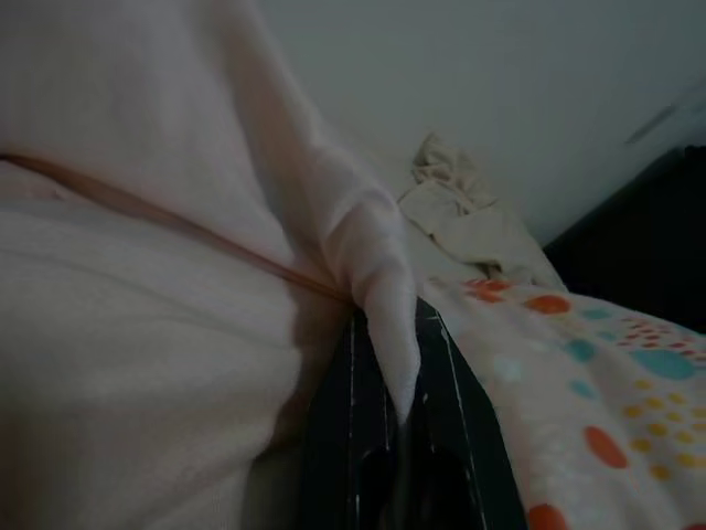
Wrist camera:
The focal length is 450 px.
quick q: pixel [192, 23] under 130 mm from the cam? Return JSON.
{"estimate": true}
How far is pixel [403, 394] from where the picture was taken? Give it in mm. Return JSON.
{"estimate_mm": 70}
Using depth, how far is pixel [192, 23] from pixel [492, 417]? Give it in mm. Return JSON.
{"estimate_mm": 102}
